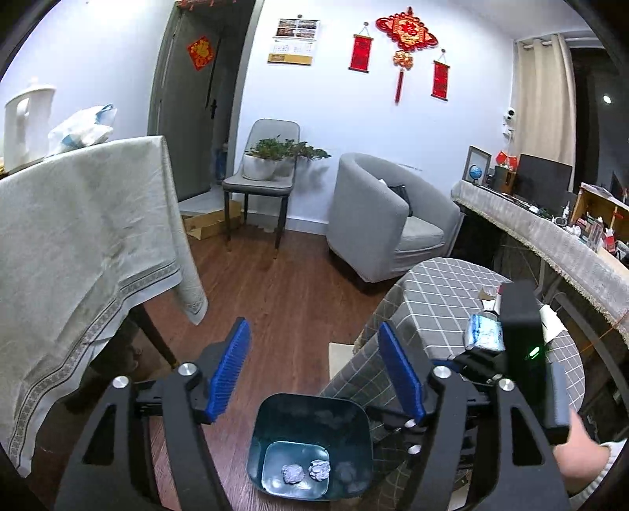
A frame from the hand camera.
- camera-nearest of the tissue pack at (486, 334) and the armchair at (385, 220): the tissue pack
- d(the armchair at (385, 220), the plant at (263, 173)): 0.774 metres
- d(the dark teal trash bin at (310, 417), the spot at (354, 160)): 1.239 metres
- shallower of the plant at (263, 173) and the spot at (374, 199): the spot at (374, 199)
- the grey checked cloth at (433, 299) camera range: 0.381 metres
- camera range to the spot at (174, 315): 0.903 metres
